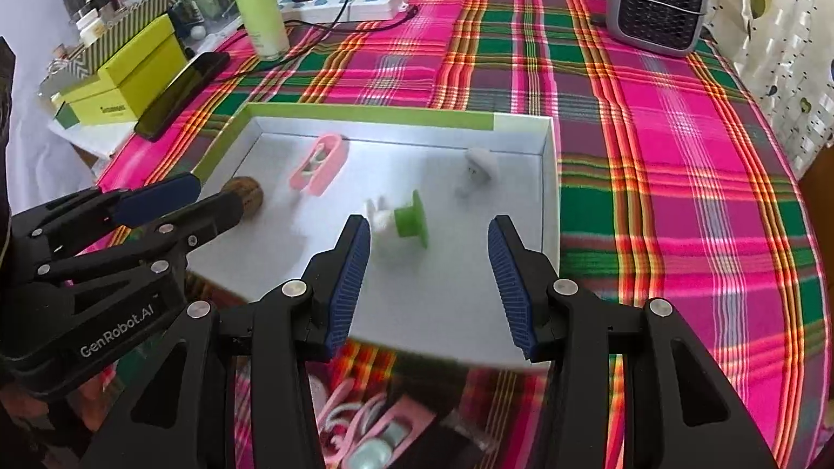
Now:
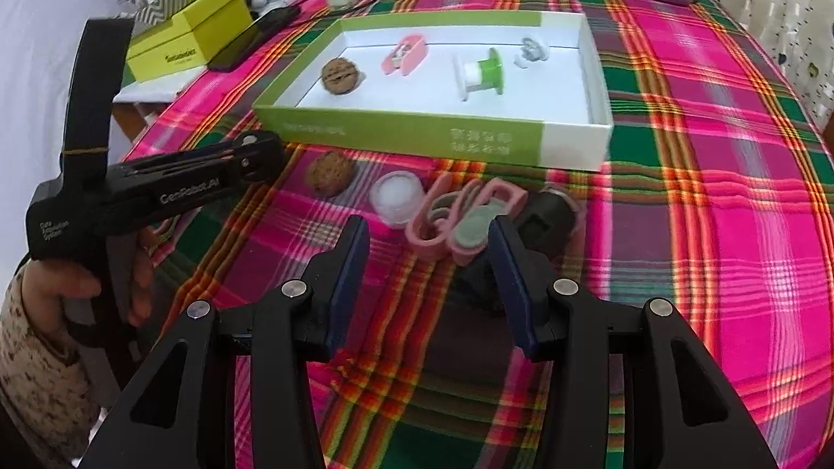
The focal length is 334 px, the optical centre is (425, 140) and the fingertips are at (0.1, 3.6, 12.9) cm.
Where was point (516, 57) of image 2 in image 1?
[457, 179]
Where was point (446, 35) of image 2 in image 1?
[374, 133]
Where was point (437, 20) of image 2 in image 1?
[361, 115]
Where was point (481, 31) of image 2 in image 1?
[416, 132]
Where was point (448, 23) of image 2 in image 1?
[375, 120]
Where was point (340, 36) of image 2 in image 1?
[251, 123]
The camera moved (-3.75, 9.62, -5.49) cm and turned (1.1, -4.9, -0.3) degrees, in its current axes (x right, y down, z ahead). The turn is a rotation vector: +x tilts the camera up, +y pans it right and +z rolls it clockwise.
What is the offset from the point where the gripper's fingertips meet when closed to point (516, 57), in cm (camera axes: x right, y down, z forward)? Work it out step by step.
In image 1: (457, 179)
Lens distortion: small
Without the rotation = (457, 179) rotated by (-1.1, 4.9, 0.3) degrees = (486, 186)
Shift in y = 186 - 57 = 129 px
Pixels from centre = 186 - 140 = 46 px
Depth = (focal length * move down - pixels from centre * move ahead) / shift = (334 * 9.62 - 46 * (-5.49)) / 129 = (3213.08 - (-252.54)) / 129 = 3465.62 / 129 = 26.9 cm
Right of the camera ≈ 7.6 cm
Down from the camera ≈ -7.0 cm
Offset = (right, down, depth) - fingertips = (7.6, -7.0, 26.9) - (0.1, 3.6, 12.9) = (7.5, -10.6, 14.0) cm
Between the fingers? no
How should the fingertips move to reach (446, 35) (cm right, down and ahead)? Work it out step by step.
In image 1: (374, 133)
Lens distortion: small
Without the rotation = (374, 133) rotated by (-1.1, 4.9, 0.3) degrees = (403, 139)
Shift in y = 139 - 35 = 104 px
Pixels from centre = 139 - 140 = -1 px
Depth = (focal length * move down - pixels from centre * move ahead) / shift = (334 * 9.62 - (-1) * (-5.49)) / 104 = (3213.08 - 5.49) / 104 = 3207.59 / 104 = 30.8 cm
Right of the camera ≈ 2.0 cm
Down from the camera ≈ -10.0 cm
Offset = (right, down, depth) - fingertips = (2.0, -10.0, 30.8) - (0.1, 3.6, 12.9) = (1.9, -13.6, 17.9) cm
Between the fingers? no
